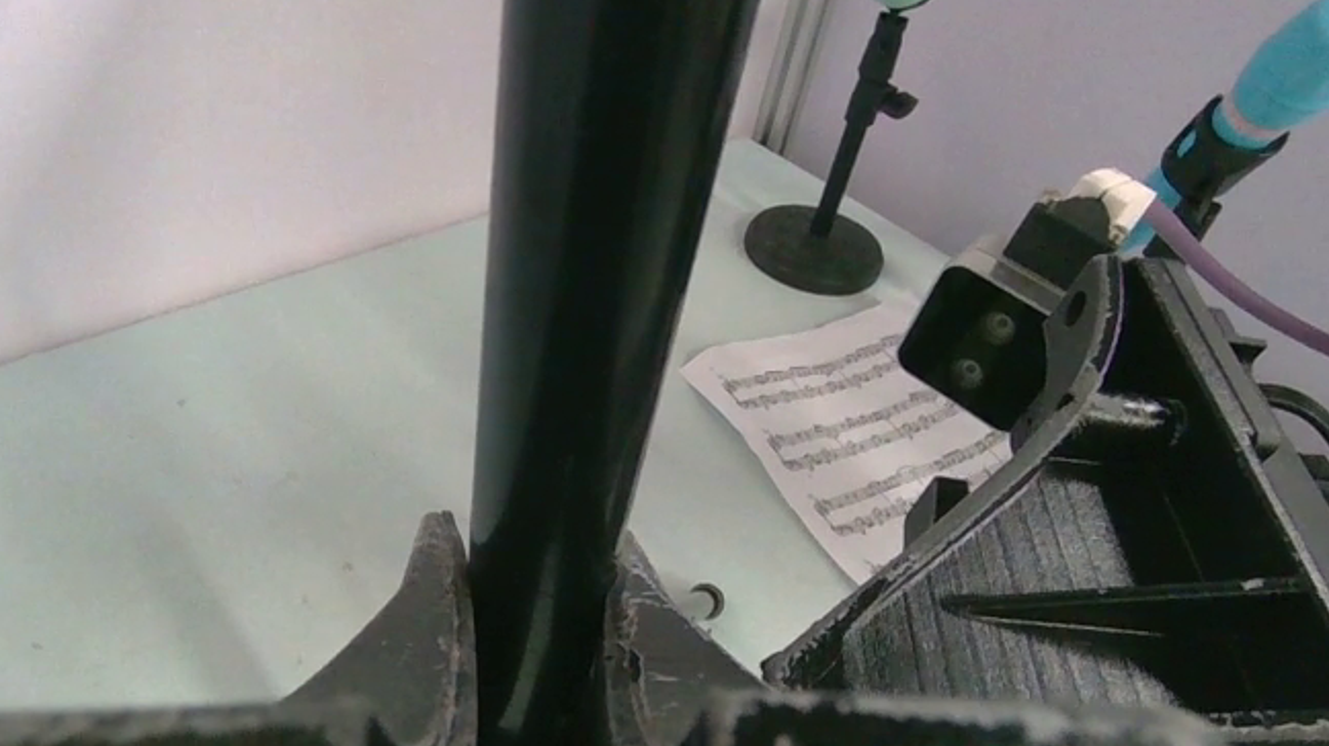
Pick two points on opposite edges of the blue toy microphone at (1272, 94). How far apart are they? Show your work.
True size ≈ 3.8 cm
Edge pixels: (1246, 67), (1300, 123)
Size in pixels = √((1300 − 1246)² + (123 − 67)²) = 78 px
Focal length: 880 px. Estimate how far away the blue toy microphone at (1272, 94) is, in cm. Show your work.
Distance from the camera = focal length × true size / size in pixels = 880 × 3.8 / 78 = 42.9 cm
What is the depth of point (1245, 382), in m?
0.158
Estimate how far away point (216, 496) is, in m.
0.481
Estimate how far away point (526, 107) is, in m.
0.069
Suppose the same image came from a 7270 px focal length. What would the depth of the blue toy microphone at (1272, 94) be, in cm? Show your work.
Distance from the camera = focal length × true size / size in pixels = 7270 × 3.8 / 78 = 354.2 cm
